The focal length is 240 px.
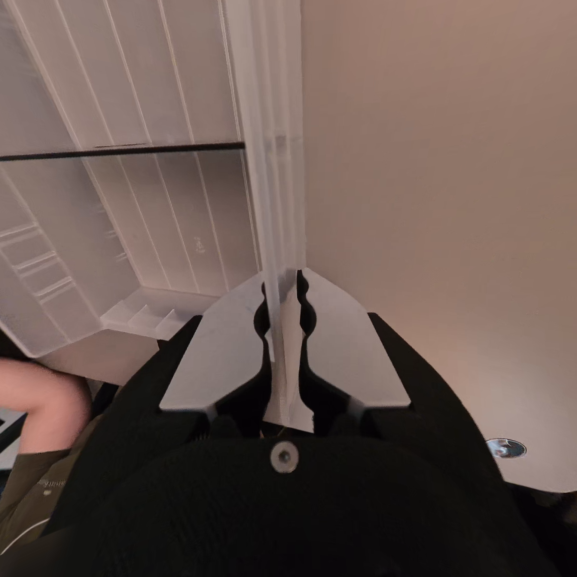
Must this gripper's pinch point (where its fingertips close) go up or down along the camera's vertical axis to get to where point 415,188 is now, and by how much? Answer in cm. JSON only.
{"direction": "up", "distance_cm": 5.2}

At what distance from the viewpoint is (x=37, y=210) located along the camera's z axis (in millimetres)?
180

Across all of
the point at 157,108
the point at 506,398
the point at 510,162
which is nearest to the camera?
the point at 510,162

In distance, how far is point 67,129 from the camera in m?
0.183

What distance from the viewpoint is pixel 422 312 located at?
187 mm

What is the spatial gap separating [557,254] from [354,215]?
119 mm

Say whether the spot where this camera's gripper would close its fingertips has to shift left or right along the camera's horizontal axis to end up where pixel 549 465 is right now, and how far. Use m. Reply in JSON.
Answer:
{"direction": "right", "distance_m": 0.256}

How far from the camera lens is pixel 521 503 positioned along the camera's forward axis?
1.135 meters

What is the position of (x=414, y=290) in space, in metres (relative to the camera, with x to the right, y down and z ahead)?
(0.093, 0.001, 0.178)

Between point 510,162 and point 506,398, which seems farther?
point 506,398

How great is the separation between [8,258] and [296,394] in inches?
11.00

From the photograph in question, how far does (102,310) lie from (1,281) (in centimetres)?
7.2

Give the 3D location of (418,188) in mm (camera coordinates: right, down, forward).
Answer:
(77, -59, 143)

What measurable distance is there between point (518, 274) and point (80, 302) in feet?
1.107

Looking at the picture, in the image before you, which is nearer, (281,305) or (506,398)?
(281,305)

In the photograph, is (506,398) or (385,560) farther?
(506,398)

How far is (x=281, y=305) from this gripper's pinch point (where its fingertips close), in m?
0.034

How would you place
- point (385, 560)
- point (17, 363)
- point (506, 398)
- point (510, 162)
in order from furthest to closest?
point (17, 363) > point (506, 398) > point (510, 162) > point (385, 560)

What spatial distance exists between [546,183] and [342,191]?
0.104 metres

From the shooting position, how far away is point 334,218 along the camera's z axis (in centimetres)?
16.6

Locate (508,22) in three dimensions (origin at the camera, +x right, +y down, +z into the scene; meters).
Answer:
(0.092, -0.111, 0.101)

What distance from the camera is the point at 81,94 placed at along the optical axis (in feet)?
0.548

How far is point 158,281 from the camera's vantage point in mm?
251

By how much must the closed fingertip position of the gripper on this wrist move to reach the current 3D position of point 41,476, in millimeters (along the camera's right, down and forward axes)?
(-416, 326, 265)

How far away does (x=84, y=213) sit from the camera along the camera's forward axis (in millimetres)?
206

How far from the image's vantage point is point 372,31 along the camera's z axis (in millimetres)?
113

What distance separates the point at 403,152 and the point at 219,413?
0.507 ft
